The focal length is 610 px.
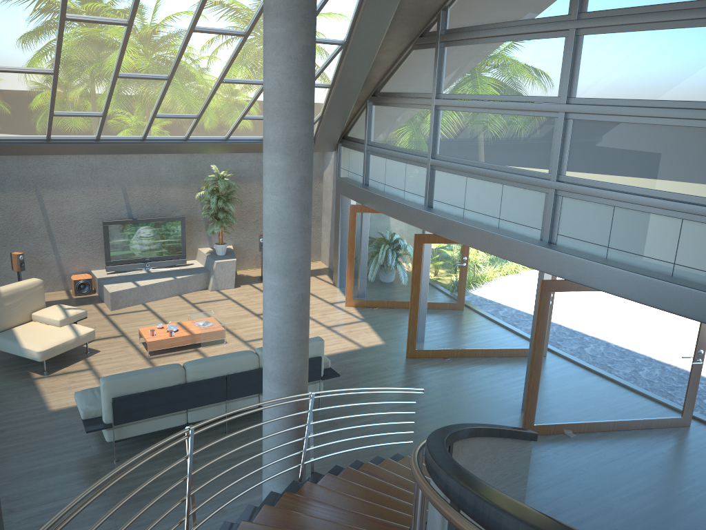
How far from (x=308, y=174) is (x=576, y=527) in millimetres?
4231

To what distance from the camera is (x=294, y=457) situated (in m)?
5.16

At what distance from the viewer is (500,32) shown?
774 centimetres

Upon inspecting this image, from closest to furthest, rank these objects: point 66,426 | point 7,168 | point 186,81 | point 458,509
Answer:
1. point 458,509
2. point 66,426
3. point 186,81
4. point 7,168

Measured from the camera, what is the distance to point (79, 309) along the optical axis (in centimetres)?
939

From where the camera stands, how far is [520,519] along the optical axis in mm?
1537

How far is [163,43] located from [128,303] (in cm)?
503

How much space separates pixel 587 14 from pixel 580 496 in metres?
5.12

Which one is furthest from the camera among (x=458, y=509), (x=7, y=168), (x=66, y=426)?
(x=7, y=168)

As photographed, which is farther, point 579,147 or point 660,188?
point 579,147

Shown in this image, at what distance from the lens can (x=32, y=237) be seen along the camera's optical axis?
1144cm

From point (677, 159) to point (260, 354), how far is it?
4.93 meters

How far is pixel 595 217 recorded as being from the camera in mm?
6849

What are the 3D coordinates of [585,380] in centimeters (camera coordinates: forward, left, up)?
(736, -280, -139)

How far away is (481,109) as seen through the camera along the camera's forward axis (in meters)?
8.25

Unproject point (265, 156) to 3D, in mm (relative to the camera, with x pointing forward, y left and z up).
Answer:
(4562, 656, 810)

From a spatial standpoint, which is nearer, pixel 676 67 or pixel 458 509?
pixel 458 509

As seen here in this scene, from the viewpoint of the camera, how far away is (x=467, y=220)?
855 cm

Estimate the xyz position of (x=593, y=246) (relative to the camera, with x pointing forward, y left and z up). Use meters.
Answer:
(6.91, -2.72, 0.21)

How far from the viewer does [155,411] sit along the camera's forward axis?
21.9 feet

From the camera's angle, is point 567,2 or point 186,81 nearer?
point 567,2

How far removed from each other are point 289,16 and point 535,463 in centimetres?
536

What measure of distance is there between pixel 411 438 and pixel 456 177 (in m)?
3.79
